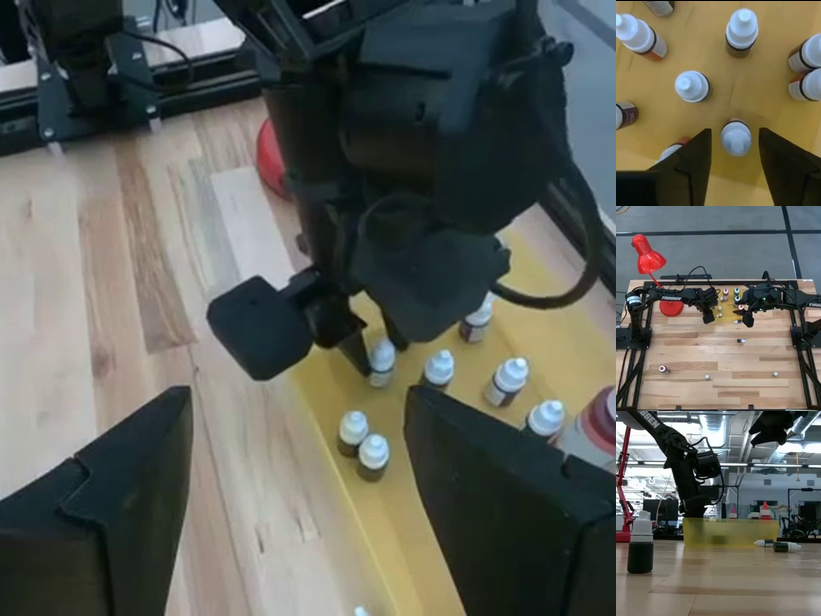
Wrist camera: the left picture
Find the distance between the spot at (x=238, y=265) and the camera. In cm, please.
46.9 cm
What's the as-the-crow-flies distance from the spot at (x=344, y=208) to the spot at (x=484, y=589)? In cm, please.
20.9 cm
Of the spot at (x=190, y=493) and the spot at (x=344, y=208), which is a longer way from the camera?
the spot at (x=190, y=493)
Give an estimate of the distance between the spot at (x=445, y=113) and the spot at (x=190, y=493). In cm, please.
27.9 cm
